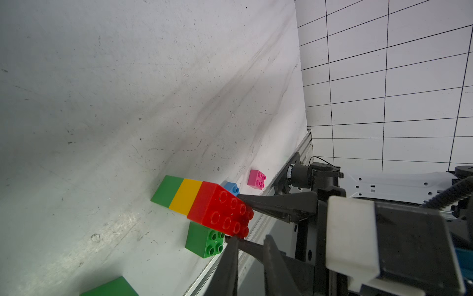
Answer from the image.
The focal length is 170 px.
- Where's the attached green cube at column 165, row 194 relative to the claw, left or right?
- left
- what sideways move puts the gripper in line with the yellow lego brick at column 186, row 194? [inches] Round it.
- 2 in left
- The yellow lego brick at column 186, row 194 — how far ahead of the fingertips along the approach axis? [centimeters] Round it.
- approx. 6 cm
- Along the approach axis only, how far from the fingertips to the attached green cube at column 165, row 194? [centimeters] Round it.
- approx. 7 cm
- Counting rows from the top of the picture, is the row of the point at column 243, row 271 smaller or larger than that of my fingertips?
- larger
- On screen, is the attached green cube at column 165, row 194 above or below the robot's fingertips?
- above
